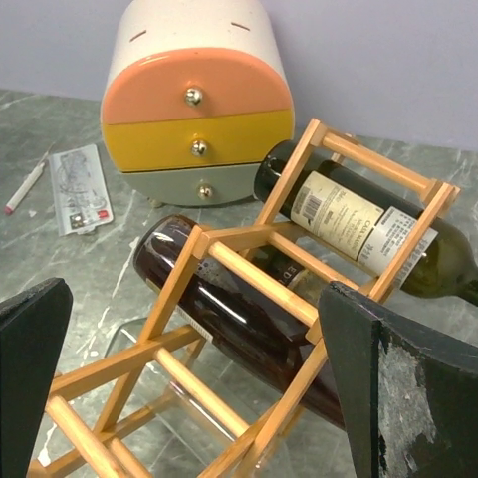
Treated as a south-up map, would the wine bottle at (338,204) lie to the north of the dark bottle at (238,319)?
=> no
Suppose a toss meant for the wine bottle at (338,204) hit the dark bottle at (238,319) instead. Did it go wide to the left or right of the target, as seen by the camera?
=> left
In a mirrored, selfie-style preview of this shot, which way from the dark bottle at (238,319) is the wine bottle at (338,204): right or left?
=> left
